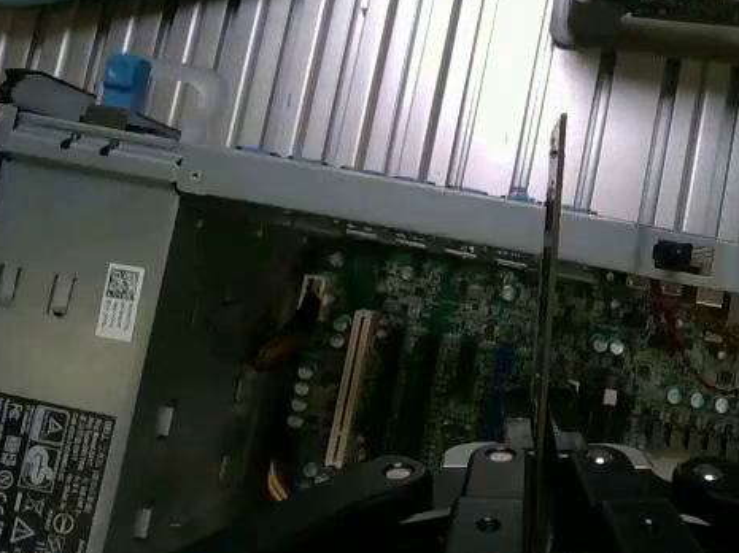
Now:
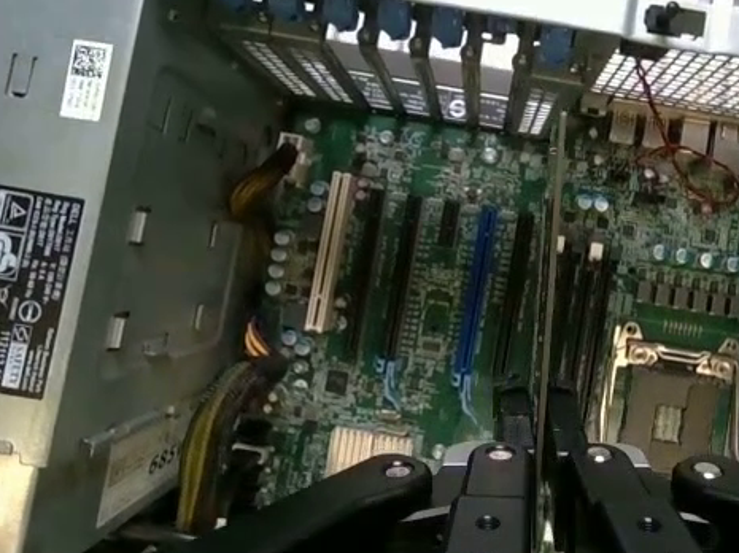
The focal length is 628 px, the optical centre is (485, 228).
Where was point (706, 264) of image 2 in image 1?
[721, 409]
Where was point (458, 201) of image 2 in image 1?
[476, 337]
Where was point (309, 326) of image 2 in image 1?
[329, 462]
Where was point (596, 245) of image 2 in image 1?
[611, 392]
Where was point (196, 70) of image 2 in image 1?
[223, 257]
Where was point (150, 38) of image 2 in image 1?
[179, 255]
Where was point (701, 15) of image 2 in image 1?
[709, 252]
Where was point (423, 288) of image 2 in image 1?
[440, 422]
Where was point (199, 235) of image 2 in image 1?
[224, 396]
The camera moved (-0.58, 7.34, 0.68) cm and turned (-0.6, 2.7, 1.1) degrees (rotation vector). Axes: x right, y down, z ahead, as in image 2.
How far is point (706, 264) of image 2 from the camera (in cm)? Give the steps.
In image 1: (721, 409)
Lens distortion: small
With the camera's turn undone = (721, 409) rotated by (0.6, -2.7, -1.1) degrees = (690, 395)
Disparity in y = 395 - 264 = 131 px
Pixels from centre = 395 - 228 = 167 px
Depth = (focal length × move down - pixels from centre × move ahead) / disparity = (628 × 7.34 - 167 × 0.68) / 131 = (4609.52 - 113.56) / 131 = 4495.96 / 131 = 34.3 cm
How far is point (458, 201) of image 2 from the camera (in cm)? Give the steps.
In image 1: (476, 337)
Lens distortion: small
With the camera's turn undone = (476, 337) rotated by (0.6, -2.7, -1.1) degrees = (448, 331)
Disparity in y = 331 - 201 = 130 px
Pixels from centre = 331 - 228 = 103 px
Depth = (focal length × move down - pixels from centre × move ahead) / disparity = (628 × 7.34 - 103 × 0.68) / 130 = (4609.52 - 70.04) / 130 = 4539.48 / 130 = 34.9 cm
